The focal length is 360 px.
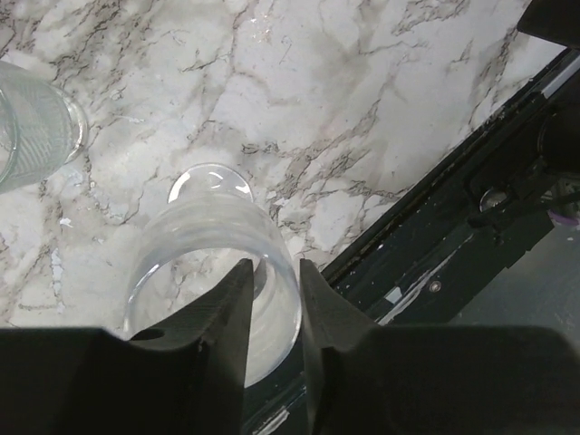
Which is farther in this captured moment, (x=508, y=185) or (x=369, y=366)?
(x=508, y=185)

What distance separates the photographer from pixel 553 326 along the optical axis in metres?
0.404

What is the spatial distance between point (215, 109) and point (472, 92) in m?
0.224

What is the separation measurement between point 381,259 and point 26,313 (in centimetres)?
30.1

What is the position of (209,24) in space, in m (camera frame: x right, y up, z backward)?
(-0.060, 0.141, -0.253)

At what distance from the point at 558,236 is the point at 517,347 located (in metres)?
0.428

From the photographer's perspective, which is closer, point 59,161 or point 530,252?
point 59,161

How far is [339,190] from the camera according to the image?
0.308 m

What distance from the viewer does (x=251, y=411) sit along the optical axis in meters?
0.347

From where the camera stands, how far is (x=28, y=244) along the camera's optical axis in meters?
0.263

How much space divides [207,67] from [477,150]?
249 millimetres

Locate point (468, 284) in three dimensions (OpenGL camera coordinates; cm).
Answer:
(18.0, -6.4, -36.2)

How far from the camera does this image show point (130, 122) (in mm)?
258

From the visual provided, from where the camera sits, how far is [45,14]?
230 millimetres

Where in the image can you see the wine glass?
(204, 245)

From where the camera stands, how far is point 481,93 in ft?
1.029

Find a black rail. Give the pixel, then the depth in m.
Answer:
[471, 208], 0.340 m

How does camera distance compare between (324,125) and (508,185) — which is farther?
(508,185)

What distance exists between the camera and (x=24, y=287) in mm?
271
